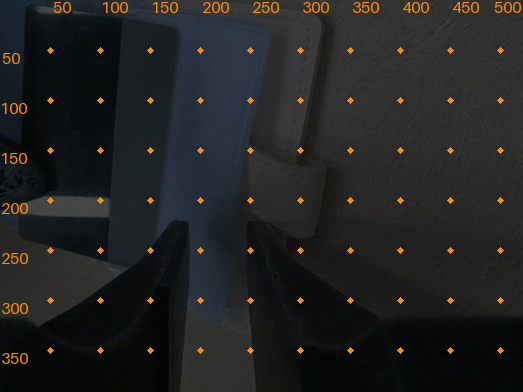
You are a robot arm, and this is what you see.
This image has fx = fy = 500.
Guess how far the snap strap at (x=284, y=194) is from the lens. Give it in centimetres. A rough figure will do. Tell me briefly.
Roughly 15 cm from the viewpoint.
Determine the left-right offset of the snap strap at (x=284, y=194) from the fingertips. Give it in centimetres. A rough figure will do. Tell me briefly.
2 cm to the right, roughly.
